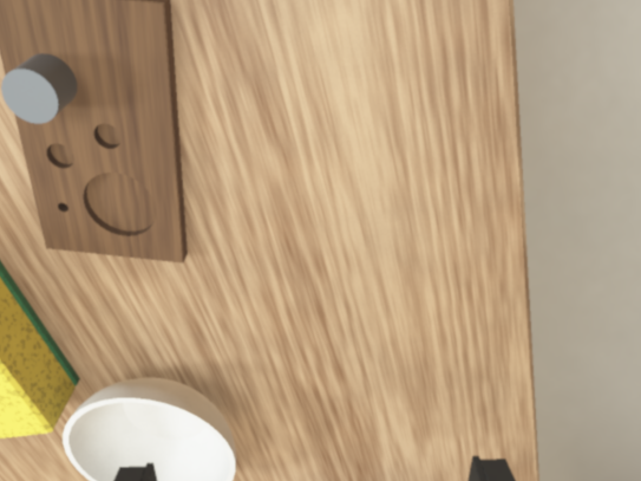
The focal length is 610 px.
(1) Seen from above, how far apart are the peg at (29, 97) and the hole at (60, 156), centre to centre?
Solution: about 3 cm
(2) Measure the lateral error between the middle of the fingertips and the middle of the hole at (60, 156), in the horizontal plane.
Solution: about 12 cm
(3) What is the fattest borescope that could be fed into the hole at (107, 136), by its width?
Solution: about 1 cm
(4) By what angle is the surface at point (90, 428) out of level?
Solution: about 61 deg
